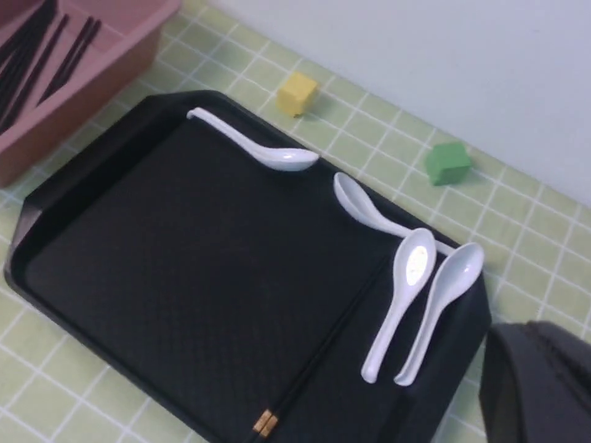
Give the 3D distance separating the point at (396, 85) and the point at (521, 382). Approx. 590 mm.
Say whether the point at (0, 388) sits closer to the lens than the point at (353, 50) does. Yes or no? Yes.
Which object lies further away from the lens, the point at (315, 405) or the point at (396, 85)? The point at (396, 85).
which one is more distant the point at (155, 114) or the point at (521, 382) The point at (155, 114).
